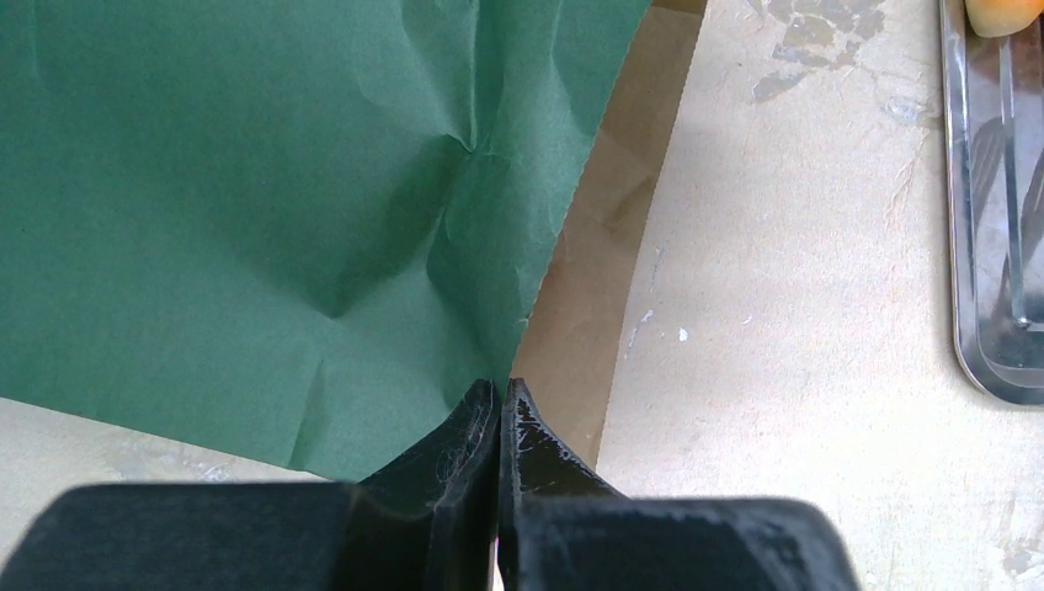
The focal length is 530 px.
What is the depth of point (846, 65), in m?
0.302
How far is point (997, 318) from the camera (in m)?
0.292
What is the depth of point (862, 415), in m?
0.288
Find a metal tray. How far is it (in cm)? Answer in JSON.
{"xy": [991, 67], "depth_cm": 30.1}
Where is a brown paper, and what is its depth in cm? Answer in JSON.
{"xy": [566, 351], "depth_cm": 26.5}
